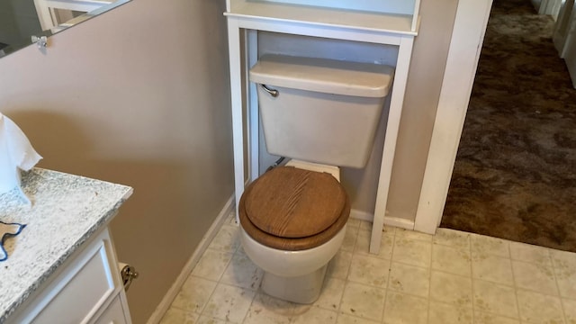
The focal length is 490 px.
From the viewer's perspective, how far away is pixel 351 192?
6.93 ft

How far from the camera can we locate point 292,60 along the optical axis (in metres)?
1.77

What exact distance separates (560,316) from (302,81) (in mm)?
1233

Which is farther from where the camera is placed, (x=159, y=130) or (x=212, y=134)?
(x=212, y=134)

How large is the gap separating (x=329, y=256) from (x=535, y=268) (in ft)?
3.05

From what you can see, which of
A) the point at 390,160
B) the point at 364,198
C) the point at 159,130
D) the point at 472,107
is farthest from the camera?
the point at 472,107

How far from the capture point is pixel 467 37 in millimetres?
1615

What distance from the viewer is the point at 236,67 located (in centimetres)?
174

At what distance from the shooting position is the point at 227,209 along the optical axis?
2.16m

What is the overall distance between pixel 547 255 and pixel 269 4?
1.49 metres

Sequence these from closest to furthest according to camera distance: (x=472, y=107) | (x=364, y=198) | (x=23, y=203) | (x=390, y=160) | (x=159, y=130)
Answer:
1. (x=23, y=203)
2. (x=159, y=130)
3. (x=390, y=160)
4. (x=364, y=198)
5. (x=472, y=107)

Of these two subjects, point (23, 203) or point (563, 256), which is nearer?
point (23, 203)

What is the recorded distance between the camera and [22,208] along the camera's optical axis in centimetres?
79

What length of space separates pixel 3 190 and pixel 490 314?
159 centimetres

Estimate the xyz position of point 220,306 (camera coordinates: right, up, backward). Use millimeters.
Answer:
(-246, -523, -1760)

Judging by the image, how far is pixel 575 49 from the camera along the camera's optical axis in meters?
3.42

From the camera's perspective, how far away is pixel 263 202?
1588 mm

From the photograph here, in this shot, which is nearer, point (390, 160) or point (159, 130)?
point (159, 130)

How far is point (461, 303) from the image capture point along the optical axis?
177 cm

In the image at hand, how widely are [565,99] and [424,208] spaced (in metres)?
1.73

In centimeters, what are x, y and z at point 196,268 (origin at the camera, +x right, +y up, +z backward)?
(-36, -42, -191)

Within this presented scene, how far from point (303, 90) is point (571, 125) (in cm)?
198

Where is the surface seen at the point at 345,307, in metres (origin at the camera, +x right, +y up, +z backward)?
(0.21, -0.53, -1.76)
